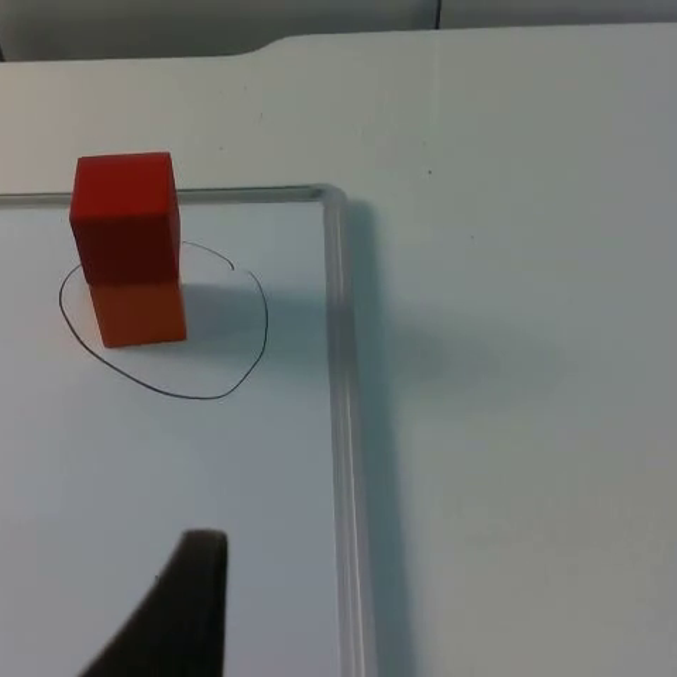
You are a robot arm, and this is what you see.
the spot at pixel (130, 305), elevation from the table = 1.6 inches
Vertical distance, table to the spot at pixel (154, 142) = 0.0 inches
